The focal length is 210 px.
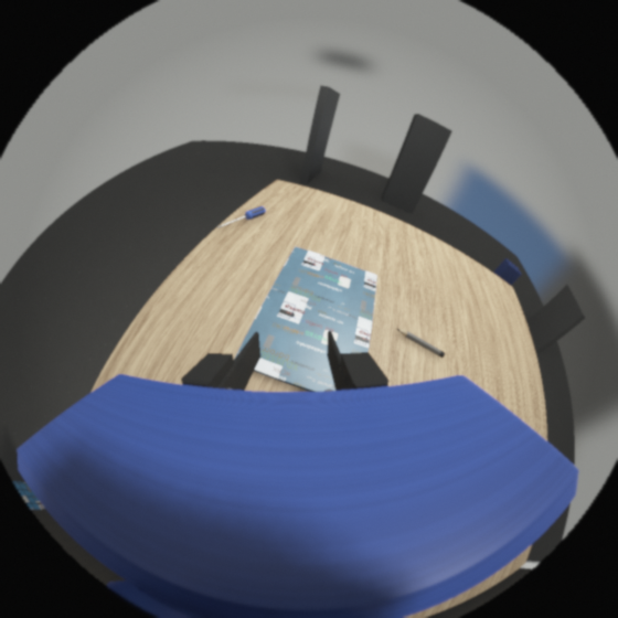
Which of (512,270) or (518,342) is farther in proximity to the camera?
(512,270)

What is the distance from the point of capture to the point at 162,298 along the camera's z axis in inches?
10.87

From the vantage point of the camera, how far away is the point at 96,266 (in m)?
1.18

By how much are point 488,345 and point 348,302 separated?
13.65 inches

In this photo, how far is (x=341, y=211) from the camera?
20.35 inches

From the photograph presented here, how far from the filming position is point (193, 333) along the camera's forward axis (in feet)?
0.84

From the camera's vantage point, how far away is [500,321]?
16.06 inches

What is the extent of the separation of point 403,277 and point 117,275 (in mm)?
1877

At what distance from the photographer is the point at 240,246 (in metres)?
0.37

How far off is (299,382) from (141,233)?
7.043 ft

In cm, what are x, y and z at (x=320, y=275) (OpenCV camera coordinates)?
(1.9, -5.5, 34.8)

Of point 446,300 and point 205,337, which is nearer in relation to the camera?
point 205,337

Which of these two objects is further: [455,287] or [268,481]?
[455,287]

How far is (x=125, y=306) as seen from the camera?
42.07 inches

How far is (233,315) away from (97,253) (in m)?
2.19

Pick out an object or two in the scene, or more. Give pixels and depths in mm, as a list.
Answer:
- book [307, 318]: 295 mm
- pencil [422, 343]: 307 mm
- screwdriver [249, 214]: 406 mm

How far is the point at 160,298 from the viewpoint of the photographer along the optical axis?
0.28 meters

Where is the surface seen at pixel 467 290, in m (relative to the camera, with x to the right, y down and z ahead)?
(0.405, -0.047, 0.441)
